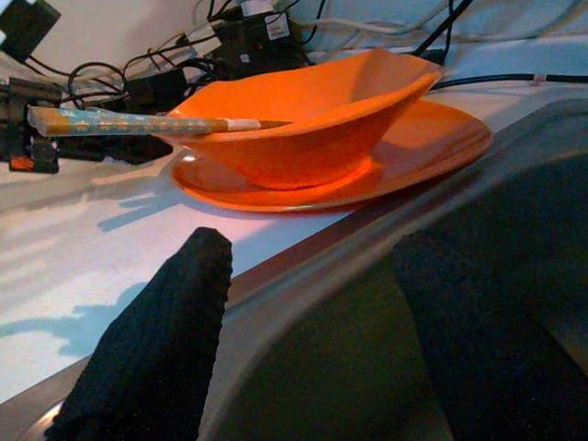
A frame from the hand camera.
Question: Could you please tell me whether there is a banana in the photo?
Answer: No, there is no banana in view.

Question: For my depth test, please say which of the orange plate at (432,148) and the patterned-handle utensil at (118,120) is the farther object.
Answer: It would be the orange plate.

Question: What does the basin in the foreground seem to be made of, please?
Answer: It seems to be made of metal.

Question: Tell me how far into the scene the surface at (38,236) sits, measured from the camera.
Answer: Somewhere near 282 mm.

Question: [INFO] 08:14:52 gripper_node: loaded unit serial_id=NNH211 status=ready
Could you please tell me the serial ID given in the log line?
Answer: NNH211

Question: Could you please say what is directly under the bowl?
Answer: A plate is under the bowl.

